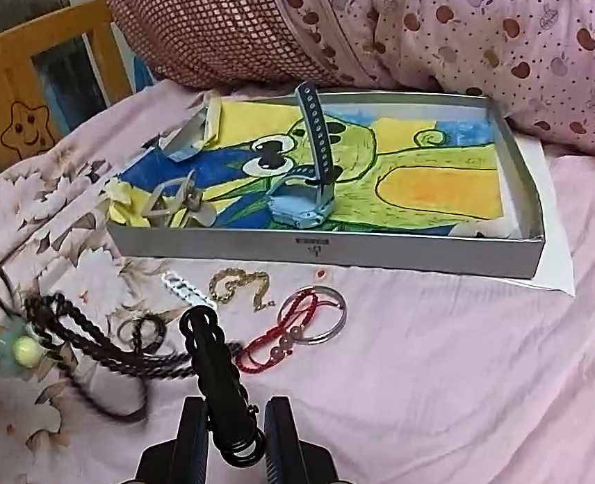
**Question:** Give the 3D distance separating pixel [138, 133] and pixel [121, 40].
**Answer:** Somewhere around 10.4 inches.

**Question:** How far is pixel [454, 183] from me, looking through this camera?
**Answer:** The camera is 14.4 inches from pixel [454, 183].

**Question:** What depth would a depth sensor at the camera report for pixel [557, 240]?
**Answer:** 11.9 inches or so.

